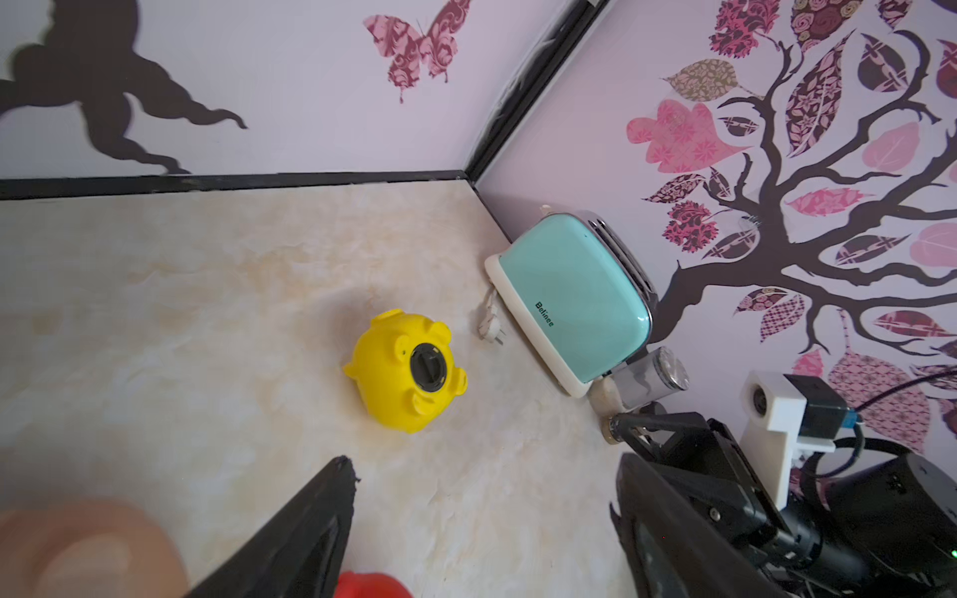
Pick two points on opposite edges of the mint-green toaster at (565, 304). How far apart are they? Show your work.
True span ≈ 21.6 cm
Edge pixels: (525, 334), (633, 256)
Apparent span = √((633 - 525)² + (334 - 256)²) = 133 px
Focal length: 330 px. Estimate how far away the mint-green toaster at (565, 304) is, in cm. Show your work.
Distance from the camera = focal length × true span / apparent span = 330 × 21.6 / 133 = 53.6 cm
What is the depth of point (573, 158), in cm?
70.7
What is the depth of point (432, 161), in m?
0.717
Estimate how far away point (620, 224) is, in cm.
68.3
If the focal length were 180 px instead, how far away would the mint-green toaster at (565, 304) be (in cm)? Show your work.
Distance from the camera = focal length × true span / apparent span = 180 × 21.6 / 133 = 29.2 cm
